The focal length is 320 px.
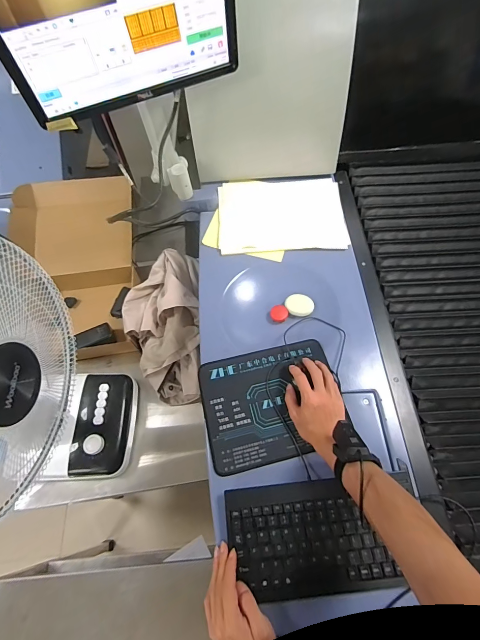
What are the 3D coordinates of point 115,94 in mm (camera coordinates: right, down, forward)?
(-218, -392, 558)

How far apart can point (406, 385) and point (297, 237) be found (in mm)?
415

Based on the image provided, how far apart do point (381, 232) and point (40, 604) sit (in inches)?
44.72

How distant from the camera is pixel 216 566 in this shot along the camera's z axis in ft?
1.565

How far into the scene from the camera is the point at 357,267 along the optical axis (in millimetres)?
742

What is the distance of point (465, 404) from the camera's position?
602mm

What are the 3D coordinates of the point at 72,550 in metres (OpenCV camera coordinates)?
(-0.633, 0.873, 1.214)

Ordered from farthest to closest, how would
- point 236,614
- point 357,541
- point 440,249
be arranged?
point 440,249
point 357,541
point 236,614

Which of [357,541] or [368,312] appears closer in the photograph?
[357,541]

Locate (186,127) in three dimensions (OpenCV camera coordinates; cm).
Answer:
(-12.7, -45.6, 76.1)

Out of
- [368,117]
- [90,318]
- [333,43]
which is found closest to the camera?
[333,43]

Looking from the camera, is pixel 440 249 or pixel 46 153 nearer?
pixel 440 249

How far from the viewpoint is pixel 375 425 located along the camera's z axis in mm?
584

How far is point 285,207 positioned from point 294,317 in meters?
0.321

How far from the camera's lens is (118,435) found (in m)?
0.820

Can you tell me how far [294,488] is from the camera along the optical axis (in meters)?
0.514

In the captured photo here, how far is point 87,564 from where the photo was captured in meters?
0.894

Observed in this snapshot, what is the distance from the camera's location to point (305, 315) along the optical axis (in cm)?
70.9

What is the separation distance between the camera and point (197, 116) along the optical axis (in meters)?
0.753

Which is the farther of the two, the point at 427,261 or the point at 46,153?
the point at 46,153

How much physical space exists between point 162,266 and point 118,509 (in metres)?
1.037

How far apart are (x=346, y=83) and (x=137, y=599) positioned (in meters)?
1.204

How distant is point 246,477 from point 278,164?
2.493 ft
